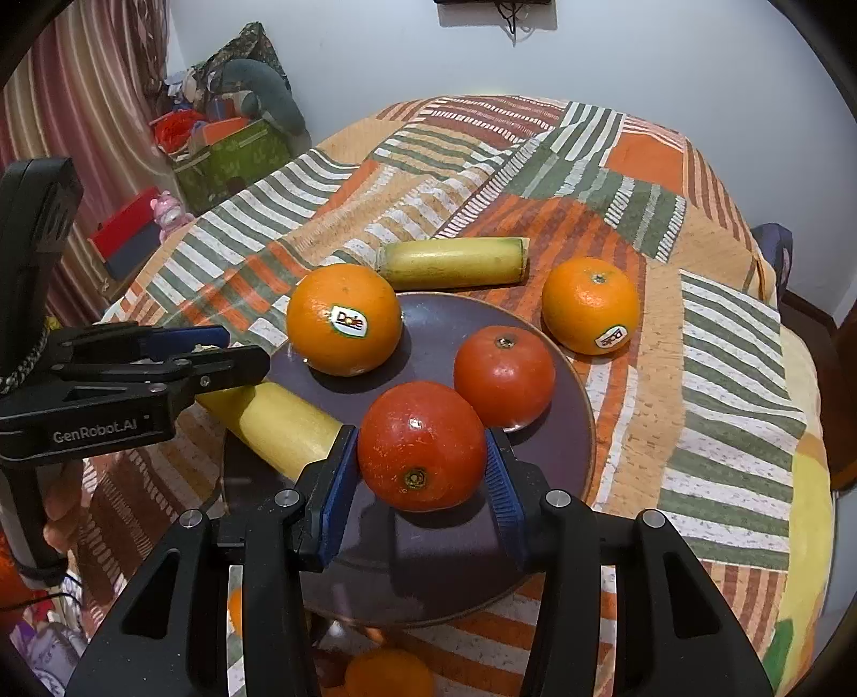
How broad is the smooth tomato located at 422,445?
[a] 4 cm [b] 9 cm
[a]
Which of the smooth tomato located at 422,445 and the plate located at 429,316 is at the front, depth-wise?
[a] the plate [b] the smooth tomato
[b]
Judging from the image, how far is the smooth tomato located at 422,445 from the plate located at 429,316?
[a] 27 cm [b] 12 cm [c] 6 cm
[b]
